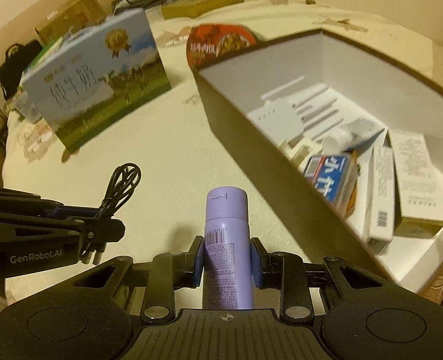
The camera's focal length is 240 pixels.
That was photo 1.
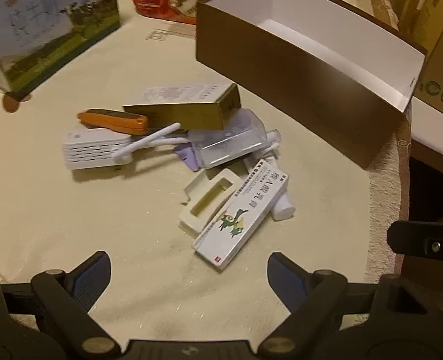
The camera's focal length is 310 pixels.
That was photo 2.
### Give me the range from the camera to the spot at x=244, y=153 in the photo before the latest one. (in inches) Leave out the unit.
10.7

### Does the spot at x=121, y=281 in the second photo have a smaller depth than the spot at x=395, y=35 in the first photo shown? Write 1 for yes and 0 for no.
1

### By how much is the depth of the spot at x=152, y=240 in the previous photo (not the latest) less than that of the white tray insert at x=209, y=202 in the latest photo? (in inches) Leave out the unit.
2.3

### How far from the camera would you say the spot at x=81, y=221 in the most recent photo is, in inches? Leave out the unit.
13.6

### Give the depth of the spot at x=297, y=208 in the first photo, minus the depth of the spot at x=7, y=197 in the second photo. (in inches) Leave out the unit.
-6.0

